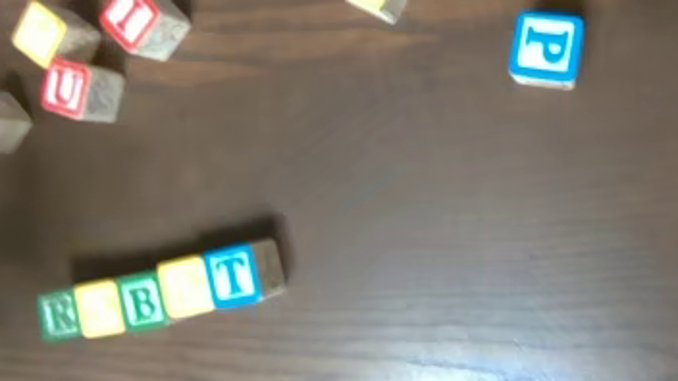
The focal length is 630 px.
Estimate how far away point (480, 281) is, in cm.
32.9
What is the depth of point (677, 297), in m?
0.302
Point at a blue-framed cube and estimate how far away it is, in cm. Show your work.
Position in the image: (549, 35)
Endpoints: (542, 84), (551, 12)
Span in pixels = √((551 - 542)² + (84 - 12)²) = 73 px
True span ≈ 3.3 cm
Depth = focal length × true span / span in pixels = 630 × 3.3 / 73 = 28.5 cm
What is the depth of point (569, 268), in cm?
31.6
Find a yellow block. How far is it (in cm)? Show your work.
Position in the image: (95, 295)
Endpoints: (94, 284), (105, 335)
Span in pixels = √((105 - 94)² + (335 - 284)²) = 52 px
True span ≈ 3.0 cm
Depth = focal length × true span / span in pixels = 630 × 3.0 / 52 = 36.3 cm
